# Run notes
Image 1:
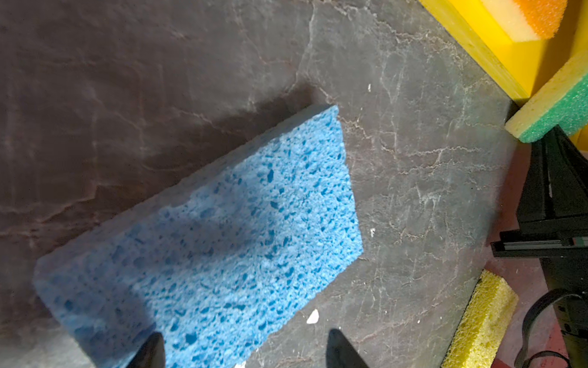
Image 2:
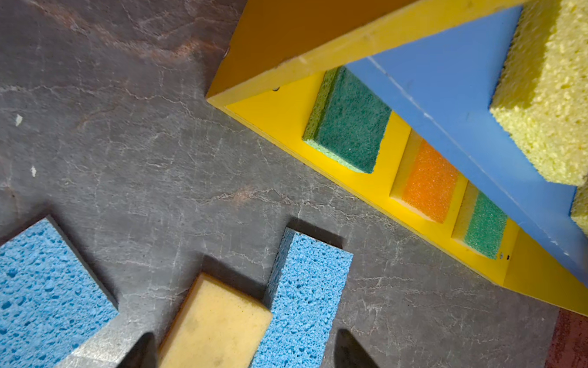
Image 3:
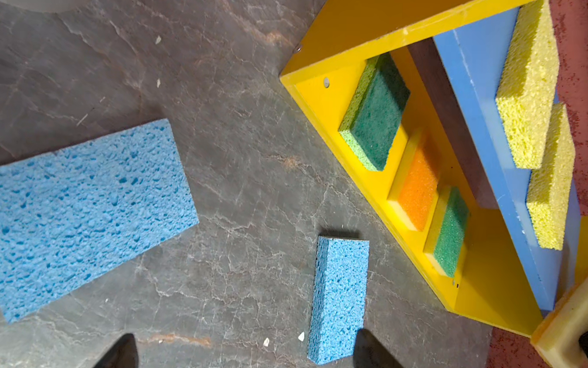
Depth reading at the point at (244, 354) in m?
The estimated depth of the point at (244, 354) from the camera is 0.261 m.
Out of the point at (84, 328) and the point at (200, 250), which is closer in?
The point at (84, 328) and the point at (200, 250) differ in depth, and the closer of them is the point at (84, 328).
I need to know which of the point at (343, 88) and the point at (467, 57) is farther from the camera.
When the point at (343, 88) and the point at (467, 57) are compared by camera distance, the farther is the point at (343, 88).
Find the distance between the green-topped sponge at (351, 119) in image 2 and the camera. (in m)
From the lens, the green-topped sponge at (351, 119) in image 2 is about 0.260 m away.
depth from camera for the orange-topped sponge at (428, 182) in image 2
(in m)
The distance between the lens and the orange-topped sponge at (428, 182) in image 2 is 0.329 m.
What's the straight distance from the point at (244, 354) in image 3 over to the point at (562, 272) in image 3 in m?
Straight-line distance, the point at (244, 354) in image 3 to the point at (562, 272) in image 3: 0.423 m.
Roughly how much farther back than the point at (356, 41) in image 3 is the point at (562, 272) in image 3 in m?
Taking the point at (356, 41) in image 3 as the reference, the point at (562, 272) in image 3 is farther away by 0.214 m.
